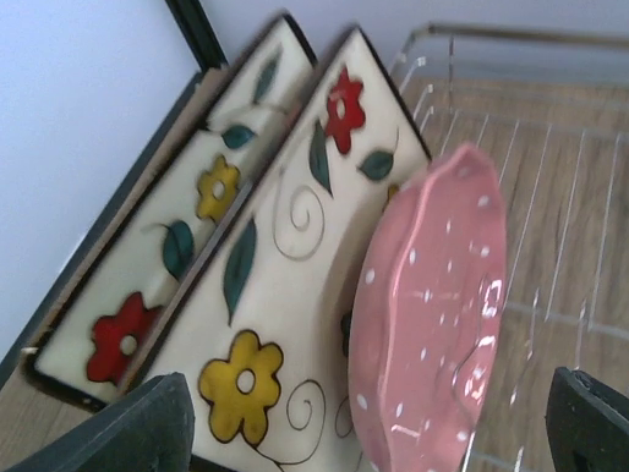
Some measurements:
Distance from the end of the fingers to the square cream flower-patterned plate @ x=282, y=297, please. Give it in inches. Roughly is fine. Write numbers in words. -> Five inches.
